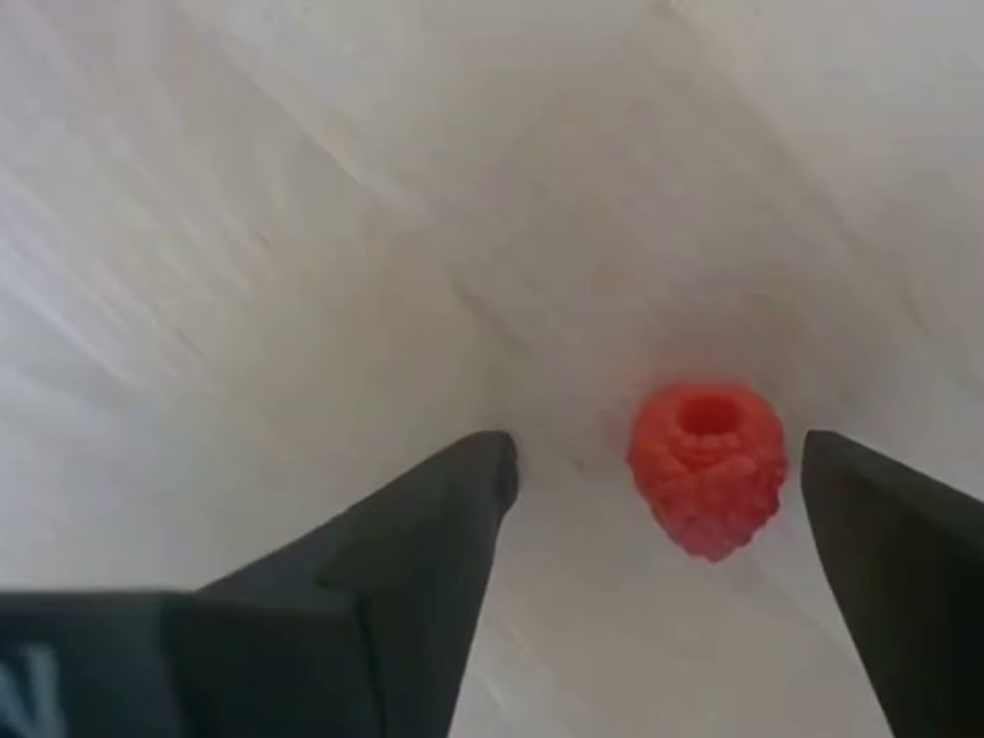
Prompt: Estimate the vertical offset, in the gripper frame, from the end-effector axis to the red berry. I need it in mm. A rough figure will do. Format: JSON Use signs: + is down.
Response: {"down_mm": -14}

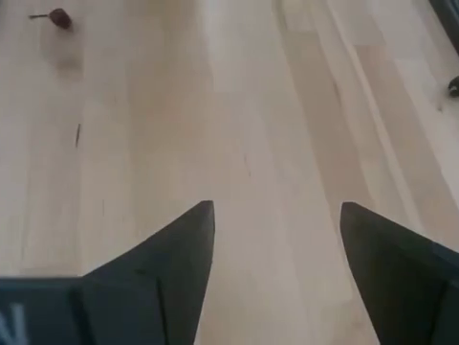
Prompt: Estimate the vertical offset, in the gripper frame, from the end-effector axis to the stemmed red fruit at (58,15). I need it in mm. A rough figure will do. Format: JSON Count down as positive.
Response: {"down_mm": -98}

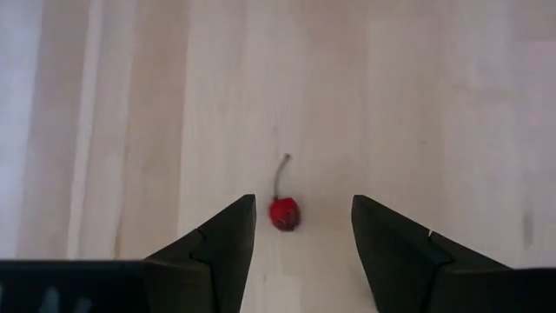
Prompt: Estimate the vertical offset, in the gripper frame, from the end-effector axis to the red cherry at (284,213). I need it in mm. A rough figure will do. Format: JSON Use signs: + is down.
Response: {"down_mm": 42}

